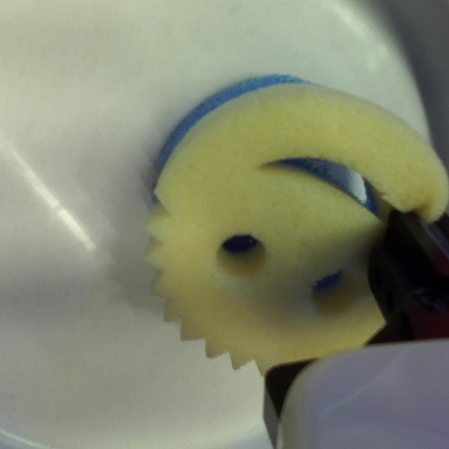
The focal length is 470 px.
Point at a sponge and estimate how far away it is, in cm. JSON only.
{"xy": [282, 197], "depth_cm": 13.9}
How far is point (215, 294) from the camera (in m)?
0.15
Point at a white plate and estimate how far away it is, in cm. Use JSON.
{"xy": [2, 315], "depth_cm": 17.7}
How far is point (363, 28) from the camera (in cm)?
16.8
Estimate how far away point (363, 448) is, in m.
0.07
